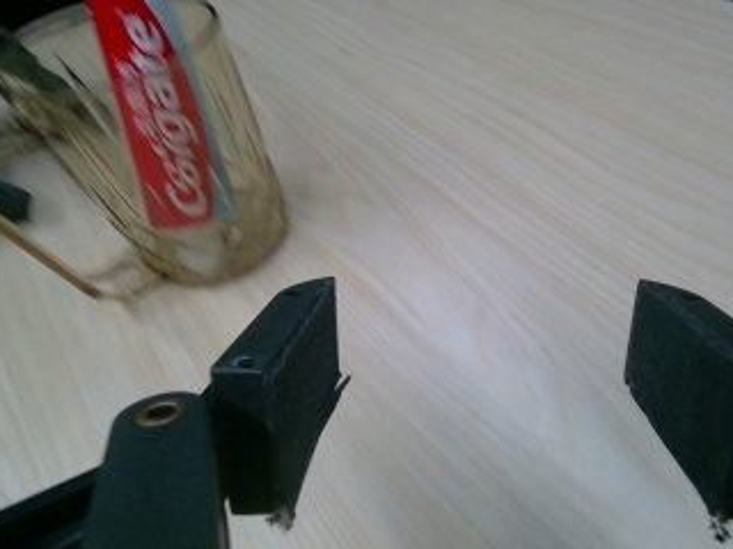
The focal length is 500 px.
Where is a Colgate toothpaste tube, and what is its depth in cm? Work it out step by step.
Pixel: (166, 124)
Edges: (122, 119), (199, 97)
Size in pixels = √((199 - 122)² + (119 - 97)²) = 80 px
Real size ≈ 2.7 cm
Distance from the camera = focal length · real size / size in pixels = 500 · 2.7 / 80 = 16.9 cm
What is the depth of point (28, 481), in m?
0.179
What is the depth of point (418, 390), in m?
0.192
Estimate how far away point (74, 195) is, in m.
0.286
